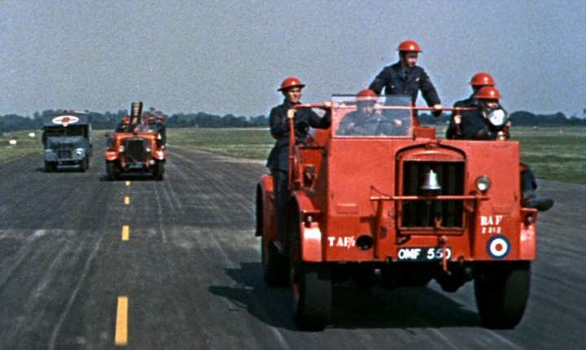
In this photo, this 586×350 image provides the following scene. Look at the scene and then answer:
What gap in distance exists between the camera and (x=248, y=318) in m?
9.76

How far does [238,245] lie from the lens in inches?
638

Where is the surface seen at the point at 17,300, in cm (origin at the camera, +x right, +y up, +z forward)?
(-307, -140, 1071)

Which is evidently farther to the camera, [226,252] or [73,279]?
[226,252]

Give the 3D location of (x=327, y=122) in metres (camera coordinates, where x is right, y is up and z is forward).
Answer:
(0.37, 0.56, 10.33)

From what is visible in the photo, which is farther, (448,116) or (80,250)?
(80,250)

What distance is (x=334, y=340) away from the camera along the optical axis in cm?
872

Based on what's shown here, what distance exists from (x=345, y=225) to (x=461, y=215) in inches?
42.0

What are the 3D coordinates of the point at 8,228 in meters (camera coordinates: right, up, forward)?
(-5.59, -1.05, 18.88)

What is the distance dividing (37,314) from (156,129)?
91.6 ft

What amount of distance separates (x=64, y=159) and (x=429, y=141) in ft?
118

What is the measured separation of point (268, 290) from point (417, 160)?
3.60 meters

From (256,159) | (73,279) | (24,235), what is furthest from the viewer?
(256,159)

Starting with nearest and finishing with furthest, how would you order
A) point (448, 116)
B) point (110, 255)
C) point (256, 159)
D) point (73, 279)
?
point (448, 116)
point (73, 279)
point (110, 255)
point (256, 159)

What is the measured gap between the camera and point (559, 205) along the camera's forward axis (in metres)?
24.7

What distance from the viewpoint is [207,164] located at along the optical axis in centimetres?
5028

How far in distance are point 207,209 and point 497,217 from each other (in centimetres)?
1510

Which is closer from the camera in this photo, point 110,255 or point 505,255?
point 505,255

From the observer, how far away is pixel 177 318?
32.0 feet

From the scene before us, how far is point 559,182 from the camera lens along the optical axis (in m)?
34.6

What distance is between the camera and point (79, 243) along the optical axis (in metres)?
16.2

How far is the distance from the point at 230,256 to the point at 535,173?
1115 inches

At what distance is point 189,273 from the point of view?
42.4ft
